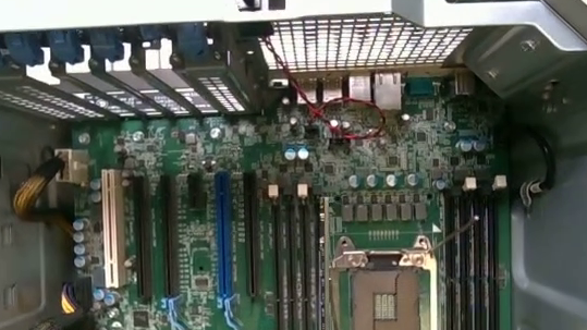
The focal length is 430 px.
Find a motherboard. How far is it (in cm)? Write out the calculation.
Pixel: (248, 246)
Opposite edges: (75, 258), (508, 250)
Span in the image = sqrt((508 - 75)^2 + (258 - 250)^2) = 433 px
True span: about 31.3 cm
Distance = focal length * true span / span in the image = 430 * 31.3 / 433 = 31.1 cm
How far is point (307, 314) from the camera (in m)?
0.31
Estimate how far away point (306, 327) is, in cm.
31.1
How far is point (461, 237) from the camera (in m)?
0.30
